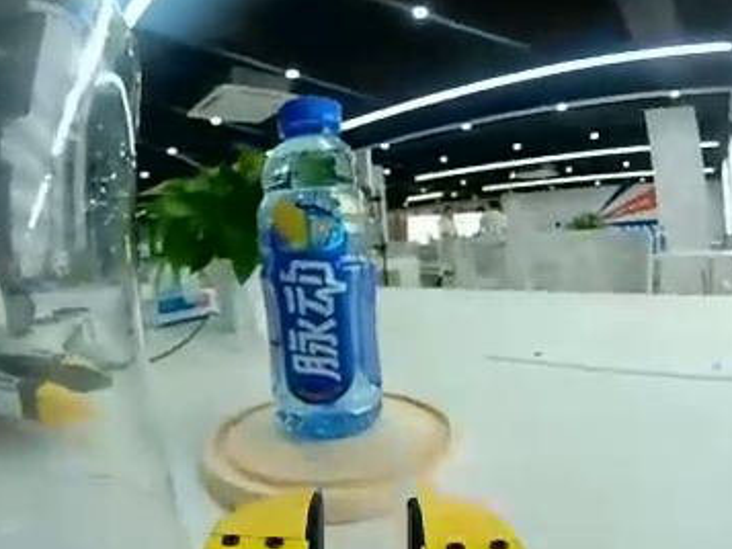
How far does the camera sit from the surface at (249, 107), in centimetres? Estimated at 407.3 centimetres.
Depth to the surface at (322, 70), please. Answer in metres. Looks like 3.747 metres.
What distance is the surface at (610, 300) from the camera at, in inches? Looks like 33.0 inches.
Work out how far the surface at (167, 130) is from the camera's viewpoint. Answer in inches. Depth: 175.4 inches.
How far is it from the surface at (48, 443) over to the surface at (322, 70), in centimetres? It's about 405.1 centimetres.
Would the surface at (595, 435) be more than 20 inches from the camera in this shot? no
